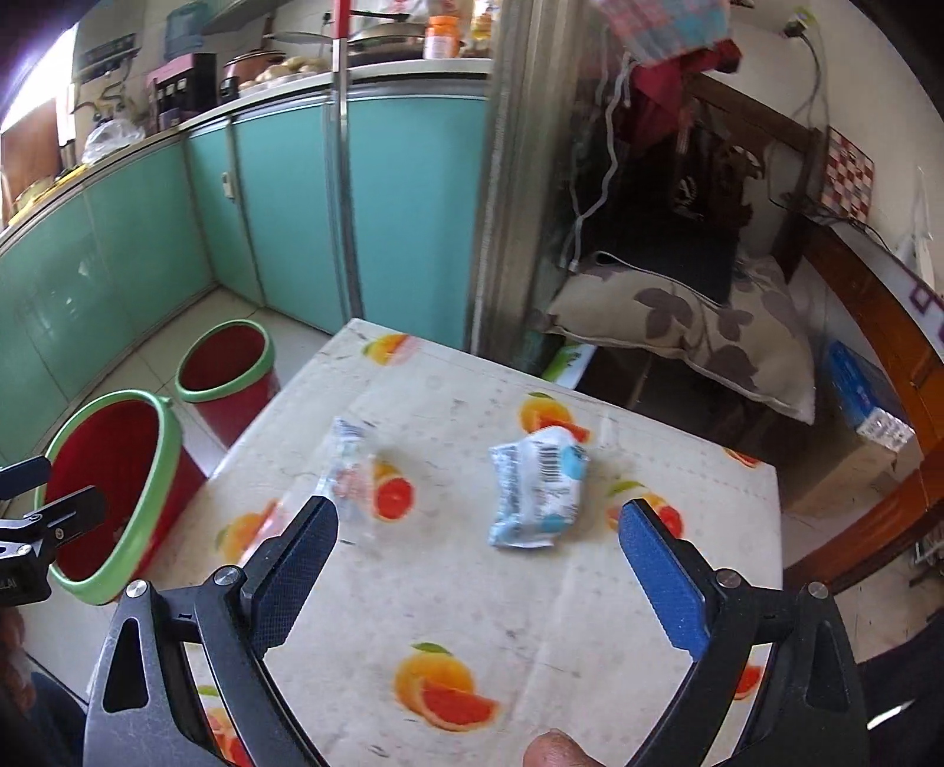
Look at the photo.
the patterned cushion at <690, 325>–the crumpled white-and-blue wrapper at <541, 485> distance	397 millimeters
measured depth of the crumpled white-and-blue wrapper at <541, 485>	265 millimeters
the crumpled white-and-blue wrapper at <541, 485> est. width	65 millimeters
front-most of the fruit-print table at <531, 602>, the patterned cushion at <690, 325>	The fruit-print table
